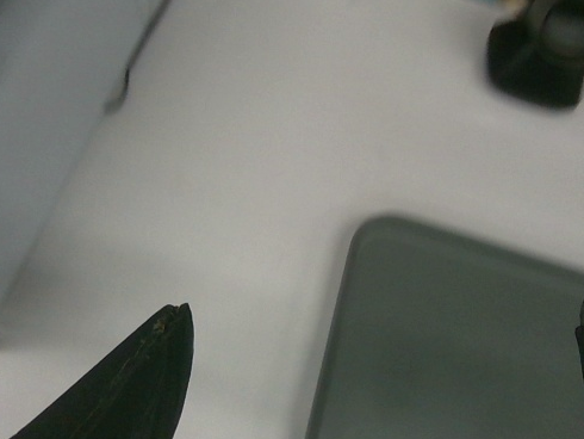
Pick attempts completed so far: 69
Q: Work out how far pixel (410, 137) is from the camera's viewpoint. Give it in centimetres. Roughly is fine.
A: 39 centimeters
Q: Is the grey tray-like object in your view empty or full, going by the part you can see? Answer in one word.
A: Empty
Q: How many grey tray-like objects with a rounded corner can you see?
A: Just one
Q: depth of pixel (98, 204)
Give it in centimetres. Roughly is fine.
A: 33 centimeters
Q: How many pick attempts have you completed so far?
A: I have completed 69 pick attempts so far.
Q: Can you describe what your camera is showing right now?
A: I see a blurry view of a white surface with a grey tray-like object at the lower right, a black object at the upper right, a pale grey shape along the left side, and dark gripper tips at the edges.
